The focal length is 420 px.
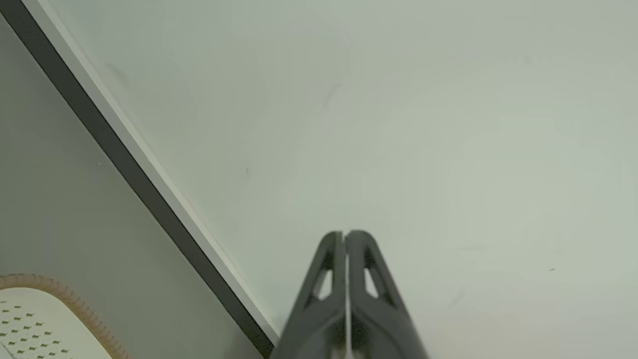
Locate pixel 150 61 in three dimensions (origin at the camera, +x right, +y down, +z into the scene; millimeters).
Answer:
(-229, -161, 592)

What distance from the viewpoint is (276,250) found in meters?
0.73

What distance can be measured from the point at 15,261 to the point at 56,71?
27.8 centimetres

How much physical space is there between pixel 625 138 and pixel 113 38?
70.7 cm

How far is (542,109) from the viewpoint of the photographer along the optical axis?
546mm

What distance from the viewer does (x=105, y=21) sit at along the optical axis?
0.57 m

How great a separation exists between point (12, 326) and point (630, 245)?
824mm

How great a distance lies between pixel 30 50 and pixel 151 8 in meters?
0.20

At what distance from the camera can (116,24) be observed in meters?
0.57

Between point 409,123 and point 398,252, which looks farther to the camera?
point 398,252

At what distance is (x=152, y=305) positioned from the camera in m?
0.66

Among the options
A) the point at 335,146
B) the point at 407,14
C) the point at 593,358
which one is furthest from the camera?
the point at 593,358

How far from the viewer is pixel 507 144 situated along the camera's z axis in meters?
0.58

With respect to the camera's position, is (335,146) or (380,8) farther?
(335,146)

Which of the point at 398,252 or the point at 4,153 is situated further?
the point at 398,252

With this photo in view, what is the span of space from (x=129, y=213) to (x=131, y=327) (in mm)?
181

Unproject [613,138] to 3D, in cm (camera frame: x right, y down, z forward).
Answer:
(40.2, -5.6, 55.0)

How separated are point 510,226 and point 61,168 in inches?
26.35

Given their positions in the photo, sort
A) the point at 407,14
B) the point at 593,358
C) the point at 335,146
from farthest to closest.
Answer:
the point at 593,358 → the point at 335,146 → the point at 407,14

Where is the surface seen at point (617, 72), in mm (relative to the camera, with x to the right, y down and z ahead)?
(374, -135, 510)

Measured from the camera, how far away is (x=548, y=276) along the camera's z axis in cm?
67.7

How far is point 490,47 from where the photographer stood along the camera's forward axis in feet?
1.71

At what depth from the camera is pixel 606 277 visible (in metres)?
0.66
